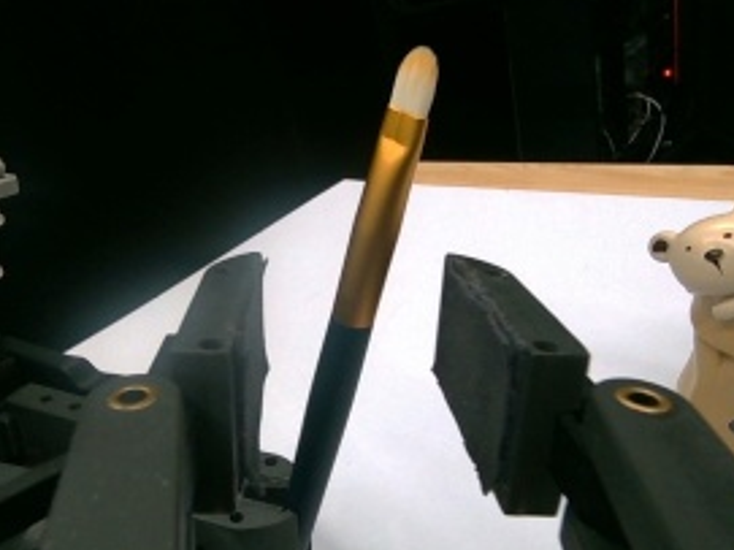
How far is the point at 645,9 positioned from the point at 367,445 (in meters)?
1.937

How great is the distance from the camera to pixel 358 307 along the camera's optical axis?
3.77 inches

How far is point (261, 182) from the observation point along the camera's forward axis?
1388 millimetres

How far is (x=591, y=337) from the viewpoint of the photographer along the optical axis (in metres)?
0.316

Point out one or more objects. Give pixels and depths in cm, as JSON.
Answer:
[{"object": "brush", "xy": [367, 269], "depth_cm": 9.3}]

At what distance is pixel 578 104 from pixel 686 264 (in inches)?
58.52

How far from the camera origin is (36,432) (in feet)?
0.493

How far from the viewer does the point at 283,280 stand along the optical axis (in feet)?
1.551

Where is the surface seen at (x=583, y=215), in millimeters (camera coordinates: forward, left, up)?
(435, -151, 42)

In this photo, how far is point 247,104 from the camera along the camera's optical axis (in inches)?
52.55

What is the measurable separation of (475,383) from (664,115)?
6.511 ft

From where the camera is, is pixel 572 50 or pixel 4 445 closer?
pixel 4 445

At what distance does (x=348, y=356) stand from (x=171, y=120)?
1215mm

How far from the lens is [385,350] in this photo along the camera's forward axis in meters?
0.353

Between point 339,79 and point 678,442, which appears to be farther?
point 339,79

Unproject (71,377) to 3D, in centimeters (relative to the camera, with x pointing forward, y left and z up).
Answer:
(16.0, 8.5, -3.0)

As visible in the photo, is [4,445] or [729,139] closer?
[4,445]

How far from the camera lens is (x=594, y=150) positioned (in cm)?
162.8
